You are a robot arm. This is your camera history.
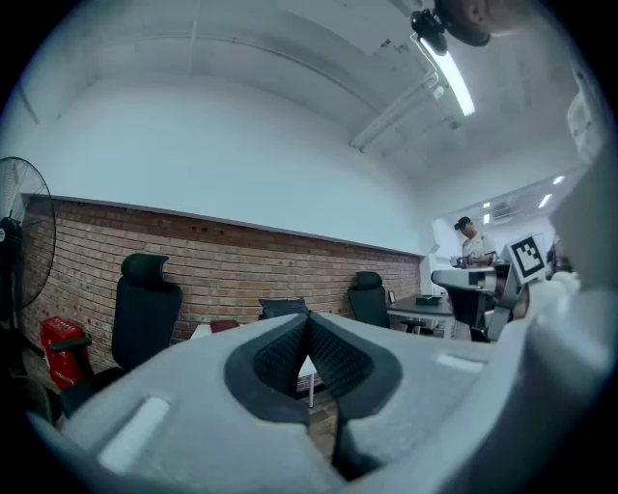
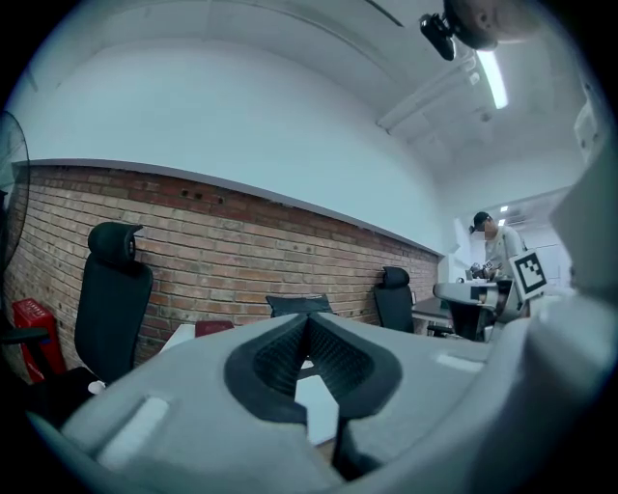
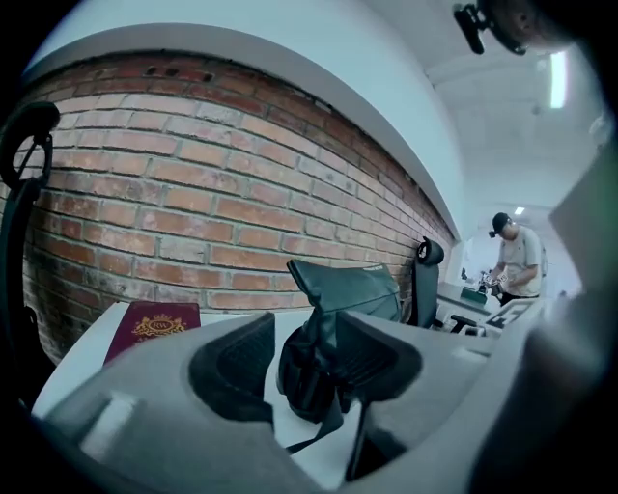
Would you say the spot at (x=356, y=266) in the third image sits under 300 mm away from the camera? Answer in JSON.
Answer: {"answer": false}
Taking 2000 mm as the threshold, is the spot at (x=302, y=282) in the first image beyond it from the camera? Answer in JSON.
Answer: {"answer": false}
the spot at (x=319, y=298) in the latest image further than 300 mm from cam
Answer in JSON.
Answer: {"answer": false}
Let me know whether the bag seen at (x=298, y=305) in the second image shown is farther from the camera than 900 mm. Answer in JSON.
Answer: {"answer": false}
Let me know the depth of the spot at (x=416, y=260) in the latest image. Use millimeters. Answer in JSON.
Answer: {"answer_mm": 697}
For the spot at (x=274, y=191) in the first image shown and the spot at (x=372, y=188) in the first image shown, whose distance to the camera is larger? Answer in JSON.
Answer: {"answer": "spot at (x=372, y=188) in the first image shown"}
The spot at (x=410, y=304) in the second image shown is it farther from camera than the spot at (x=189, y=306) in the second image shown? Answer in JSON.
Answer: {"answer": true}
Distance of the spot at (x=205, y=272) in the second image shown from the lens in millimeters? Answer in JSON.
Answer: {"answer_mm": 597}
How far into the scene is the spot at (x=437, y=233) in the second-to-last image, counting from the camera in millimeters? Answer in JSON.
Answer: {"answer_mm": 1755}
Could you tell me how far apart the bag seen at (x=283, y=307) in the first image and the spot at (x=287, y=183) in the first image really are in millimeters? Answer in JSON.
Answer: {"answer_mm": 885}
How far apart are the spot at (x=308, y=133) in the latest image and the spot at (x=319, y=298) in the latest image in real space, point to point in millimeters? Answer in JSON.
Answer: {"answer_mm": 462}
